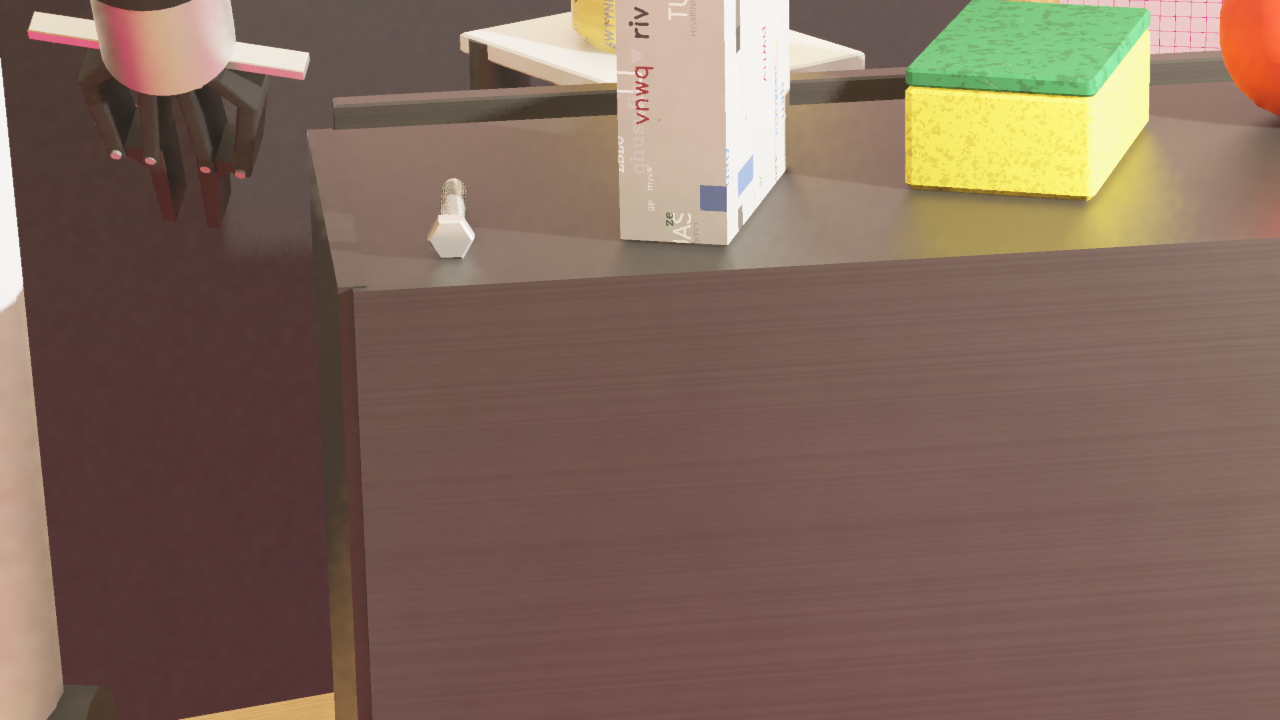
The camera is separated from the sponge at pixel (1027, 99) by 1.30 metres.
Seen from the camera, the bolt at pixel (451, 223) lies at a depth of 1.26 metres.
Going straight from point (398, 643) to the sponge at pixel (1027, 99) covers 0.26 metres.
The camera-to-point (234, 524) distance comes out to 2.04 metres.
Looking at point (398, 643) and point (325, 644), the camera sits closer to point (398, 643).
